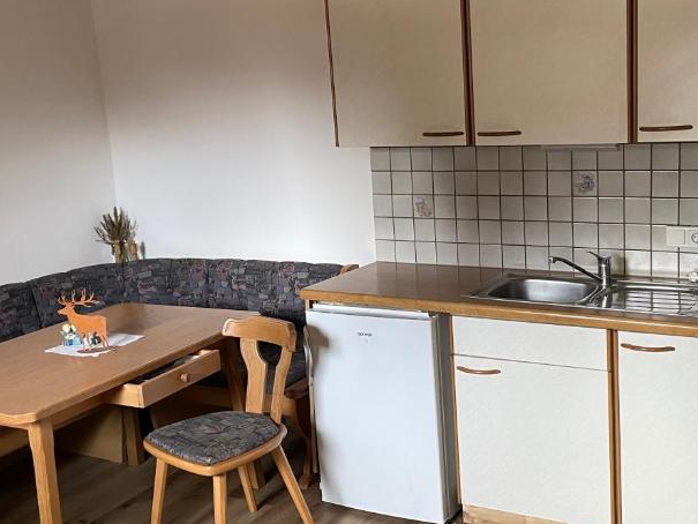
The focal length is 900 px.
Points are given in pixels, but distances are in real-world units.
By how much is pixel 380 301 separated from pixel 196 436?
739mm

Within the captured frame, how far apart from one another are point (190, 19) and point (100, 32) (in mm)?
574

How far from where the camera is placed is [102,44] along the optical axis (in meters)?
4.41

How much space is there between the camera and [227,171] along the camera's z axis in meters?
4.13

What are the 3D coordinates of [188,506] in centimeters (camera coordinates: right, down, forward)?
(-60, 92, 345)

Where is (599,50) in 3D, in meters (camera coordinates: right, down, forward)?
(0.77, -0.65, 2.73)

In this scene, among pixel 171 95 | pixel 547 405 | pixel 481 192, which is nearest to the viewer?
pixel 547 405

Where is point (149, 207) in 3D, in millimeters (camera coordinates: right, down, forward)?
(-952, -262, 4441)

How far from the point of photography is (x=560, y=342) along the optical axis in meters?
2.75

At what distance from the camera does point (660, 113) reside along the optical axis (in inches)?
105

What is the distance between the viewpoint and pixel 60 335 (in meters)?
3.40

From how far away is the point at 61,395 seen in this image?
271 cm

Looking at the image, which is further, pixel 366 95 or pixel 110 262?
pixel 110 262

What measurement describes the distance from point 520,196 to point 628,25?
2.70ft

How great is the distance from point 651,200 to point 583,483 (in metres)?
0.99

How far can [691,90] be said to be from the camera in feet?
8.56

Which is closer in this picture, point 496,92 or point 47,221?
point 496,92

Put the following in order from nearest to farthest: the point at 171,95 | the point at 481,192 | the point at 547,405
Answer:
1. the point at 547,405
2. the point at 481,192
3. the point at 171,95

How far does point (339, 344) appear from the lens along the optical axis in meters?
3.16

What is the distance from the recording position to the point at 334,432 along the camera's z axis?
3.25m

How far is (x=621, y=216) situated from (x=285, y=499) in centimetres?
163

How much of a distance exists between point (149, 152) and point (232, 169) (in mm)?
503

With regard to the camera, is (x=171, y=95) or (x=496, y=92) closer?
(x=496, y=92)
